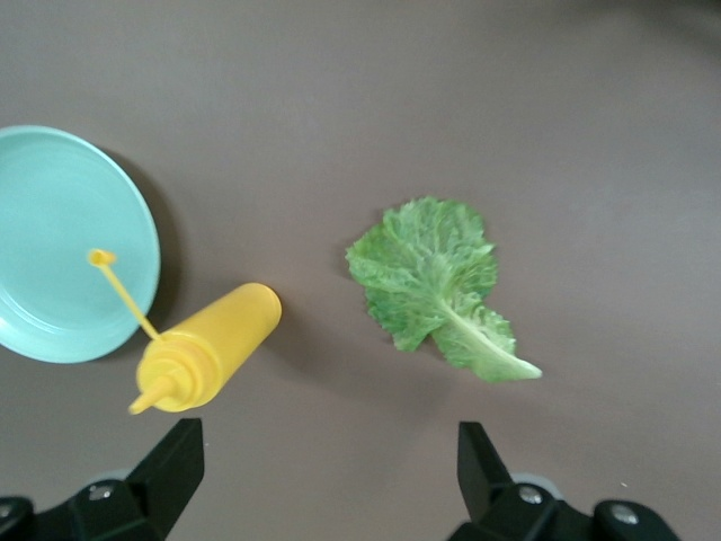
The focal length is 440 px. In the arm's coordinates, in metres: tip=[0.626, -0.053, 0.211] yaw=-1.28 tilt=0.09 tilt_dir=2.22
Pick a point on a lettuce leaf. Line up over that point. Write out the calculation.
Lettuce leaf: pixel (424, 265)
Where the gripper would land: (369, 306)
Error right in the image ≈ 0.044 m
Error up in the image ≈ 0.037 m
Image right, in the arm's axes = (cos(yaw), sin(yaw)) = (cos(-1.28), sin(-1.28)) = (0.287, -0.958)
Image up, in the arm's axes = (-sin(yaw), cos(yaw)) = (0.958, 0.287)
Move = error right × image right + error up × image up = 0.044 × (0.287, -0.958) + 0.037 × (0.958, 0.287) = (0.048, -0.032) m
Goal = tip + move = (0.626, -0.053) + (0.048, -0.032) = (0.674, -0.085) m
Length of the move = √(0.048² + (-0.032)²) = 0.058 m
Lined up before the move (within 0.02 m)? 0.058 ≥ 0.02, so no
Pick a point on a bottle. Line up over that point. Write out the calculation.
Bottle: pixel (192, 360)
Where the gripper would land: (369, 306)
Error right in the image ≈ -0.087 m
Error up in the image ≈ 0.003 m
Image right, in the arm's axes = (cos(yaw), sin(yaw)) = (cos(-1.28), sin(-1.28)) = (0.287, -0.958)
Image up, in the arm's axes = (-sin(yaw), cos(yaw)) = (0.958, 0.287)
Move = error right × image right + error up × image up = -0.087 × (0.287, -0.958) + 0.003 × (0.958, 0.287) = (-0.022, 0.084) m
Goal = tip + move = (0.626, -0.053) + (-0.022, 0.084) = (0.604, 0.031) m
Length of the move = √((-0.022)² + 0.084²) = 0.087 m
Lined up before the move (within 0.02 m)? 0.087 ≥ 0.02, so no
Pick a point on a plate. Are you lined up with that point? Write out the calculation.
Plate: pixel (69, 202)
Where the gripper would land: (369, 306)
Error right in the image ≈ -0.260 m
Error up in the image ≈ 0.090 m
Image right, in the arm's axes = (cos(yaw), sin(yaw)) = (cos(-1.28), sin(-1.28)) = (0.287, -0.958)
Image up, in the arm's axes = (-sin(yaw), cos(yaw)) = (0.958, 0.287)
Move = error right × image right + error up × image up = -0.260 × (0.287, -0.958) + 0.090 × (0.958, 0.287) = (0.012, 0.275) m
Goal = tip + move = (0.626, -0.053) + (0.012, 0.275) = (0.638, 0.222) m
Length of the move = √(0.012² + 0.275²) = 0.275 m
Lined up (within 0.02 m)? 0.275 ≥ 0.02, so no
